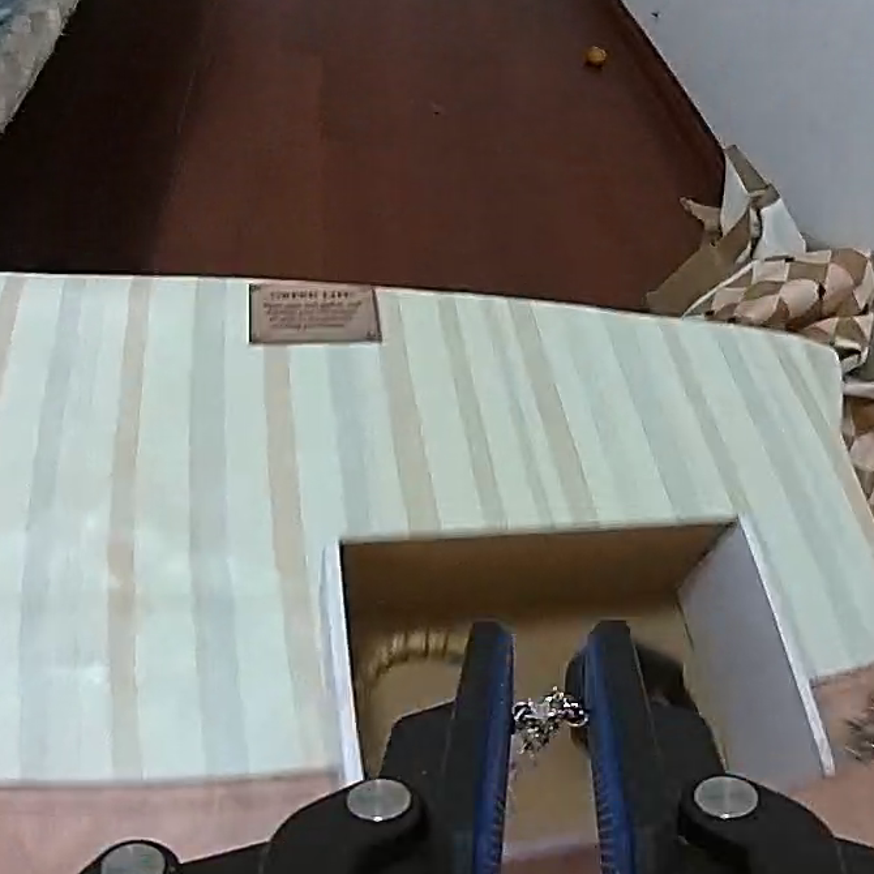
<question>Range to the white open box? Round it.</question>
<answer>37 cm</answer>
